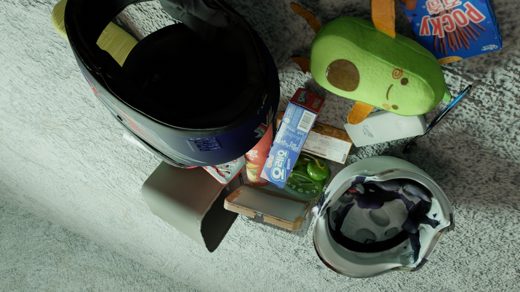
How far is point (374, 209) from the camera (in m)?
0.65
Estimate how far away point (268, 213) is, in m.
0.86
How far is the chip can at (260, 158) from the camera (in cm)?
81.3
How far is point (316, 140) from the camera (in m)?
0.73
